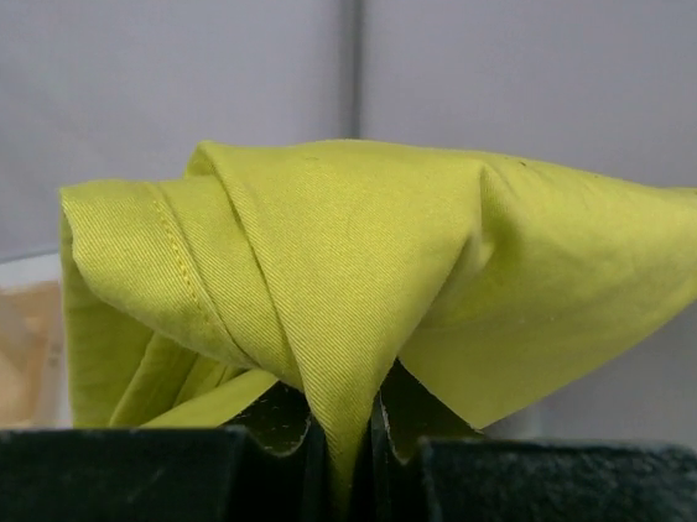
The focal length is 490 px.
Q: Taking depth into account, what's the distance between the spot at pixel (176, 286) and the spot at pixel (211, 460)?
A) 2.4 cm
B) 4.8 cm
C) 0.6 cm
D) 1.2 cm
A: B
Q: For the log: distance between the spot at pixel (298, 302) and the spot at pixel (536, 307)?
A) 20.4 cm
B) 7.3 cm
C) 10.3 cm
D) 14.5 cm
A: C
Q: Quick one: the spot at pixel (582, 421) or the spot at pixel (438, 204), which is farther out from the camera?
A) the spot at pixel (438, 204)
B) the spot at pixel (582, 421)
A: B
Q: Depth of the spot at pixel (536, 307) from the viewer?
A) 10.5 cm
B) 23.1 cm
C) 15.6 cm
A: C
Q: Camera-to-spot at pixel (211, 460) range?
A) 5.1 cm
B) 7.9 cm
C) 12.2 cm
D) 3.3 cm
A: D
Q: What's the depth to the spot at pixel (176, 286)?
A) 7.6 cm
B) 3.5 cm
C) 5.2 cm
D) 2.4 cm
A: A
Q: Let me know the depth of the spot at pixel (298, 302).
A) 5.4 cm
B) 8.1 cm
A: B
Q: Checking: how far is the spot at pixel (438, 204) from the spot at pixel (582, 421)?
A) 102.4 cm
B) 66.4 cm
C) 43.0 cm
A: C
